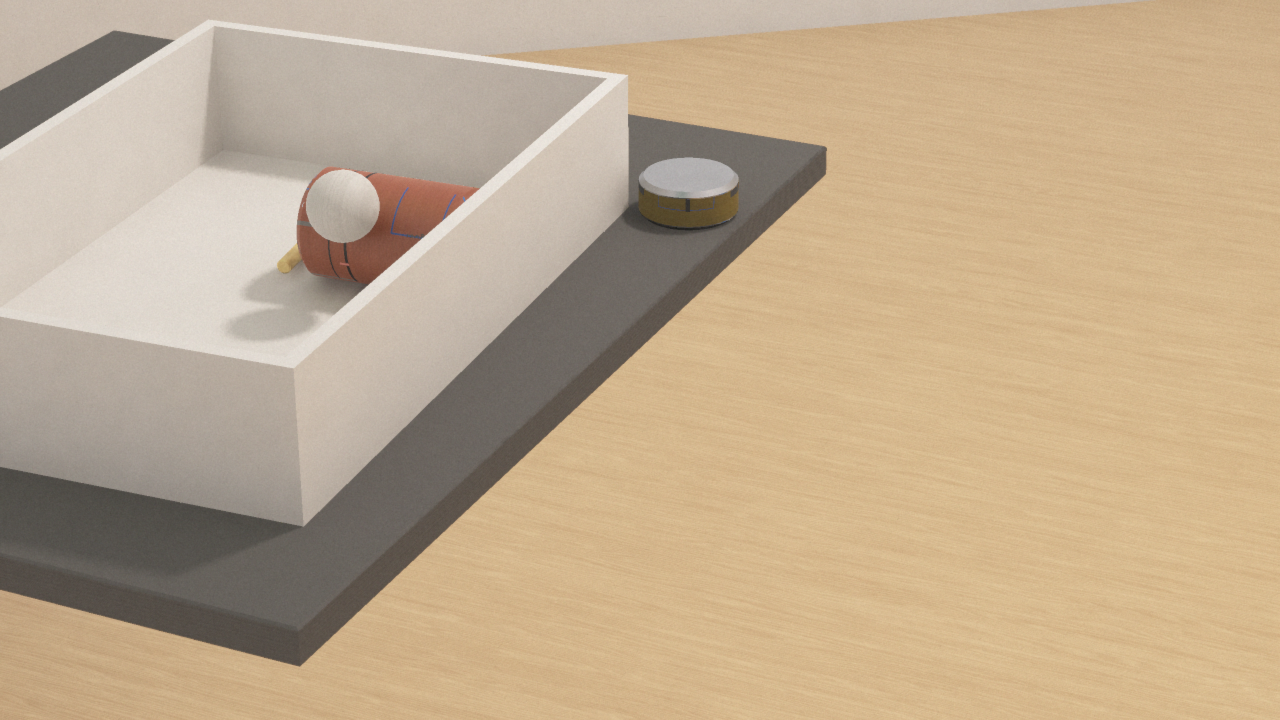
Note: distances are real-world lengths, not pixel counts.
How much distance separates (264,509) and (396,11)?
3.34 m

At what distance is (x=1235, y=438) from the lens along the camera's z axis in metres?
3.88

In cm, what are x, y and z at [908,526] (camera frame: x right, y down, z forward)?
(34.6, 21.4, 366.4)

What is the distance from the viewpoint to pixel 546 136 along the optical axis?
226.4cm

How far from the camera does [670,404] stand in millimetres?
3980

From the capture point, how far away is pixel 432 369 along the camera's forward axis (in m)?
2.10

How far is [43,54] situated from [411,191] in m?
3.01

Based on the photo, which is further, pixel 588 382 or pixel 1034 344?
pixel 1034 344

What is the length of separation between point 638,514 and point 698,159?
1.30 metres

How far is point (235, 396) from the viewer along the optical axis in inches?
75.41

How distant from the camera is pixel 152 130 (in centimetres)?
243.5

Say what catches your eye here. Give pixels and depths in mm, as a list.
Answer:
- ball [342,206]: 2184 mm

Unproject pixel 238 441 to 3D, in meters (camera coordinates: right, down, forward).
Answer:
(-0.272, 0.055, 1.930)

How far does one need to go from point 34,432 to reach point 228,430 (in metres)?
0.16

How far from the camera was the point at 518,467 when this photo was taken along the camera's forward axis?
12.512 feet

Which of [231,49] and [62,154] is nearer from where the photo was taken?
[62,154]

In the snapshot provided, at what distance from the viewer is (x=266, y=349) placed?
2.18 meters

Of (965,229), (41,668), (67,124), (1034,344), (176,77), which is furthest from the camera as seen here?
(965,229)
